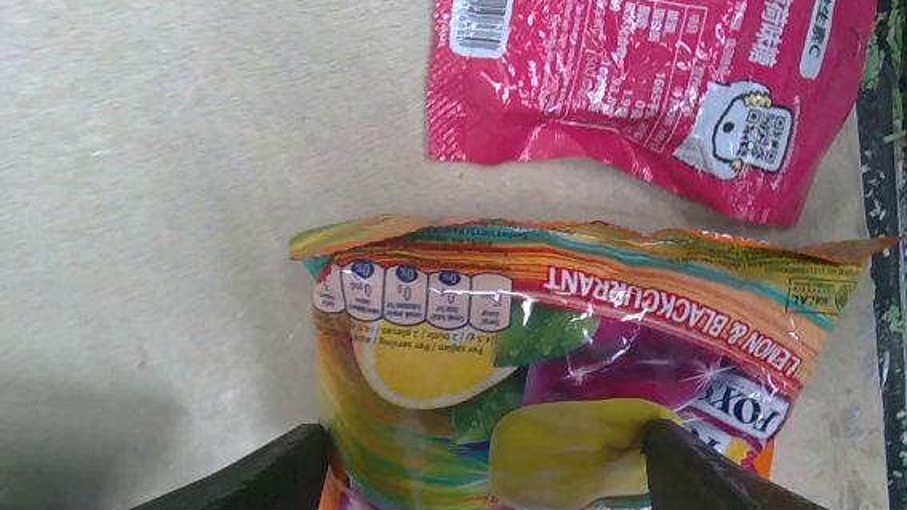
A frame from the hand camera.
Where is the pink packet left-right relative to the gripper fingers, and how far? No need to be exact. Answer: Should be 0.04 m to the right.
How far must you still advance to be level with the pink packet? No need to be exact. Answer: Close to 0.05 m.
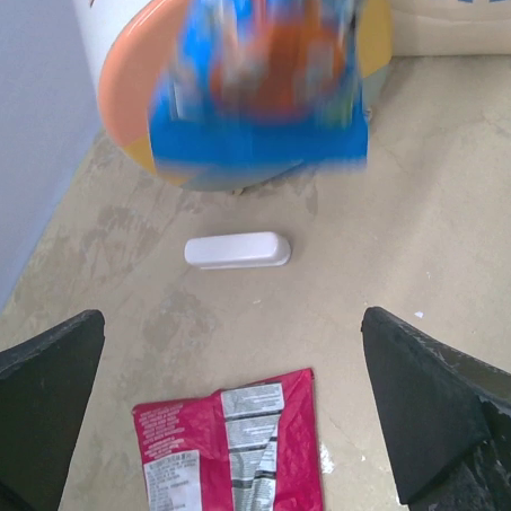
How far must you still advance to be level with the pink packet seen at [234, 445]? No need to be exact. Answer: Close to 0.05 m.
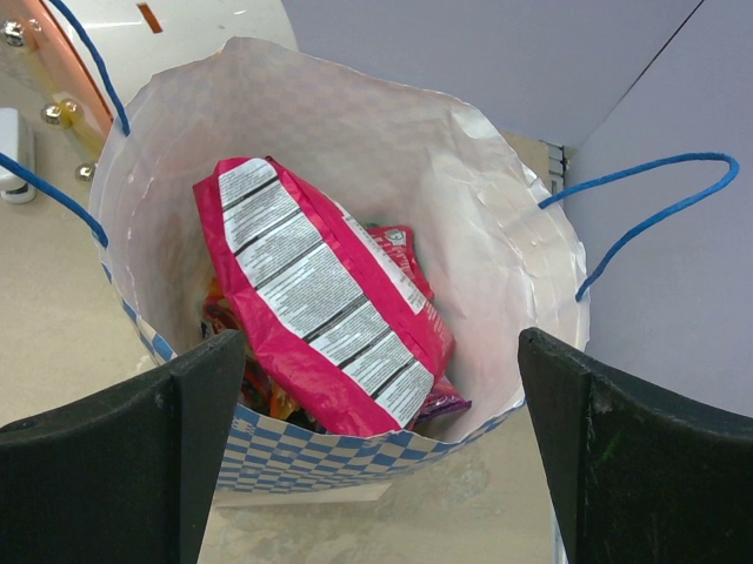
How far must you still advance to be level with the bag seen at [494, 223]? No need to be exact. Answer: Close to 0.18 m.
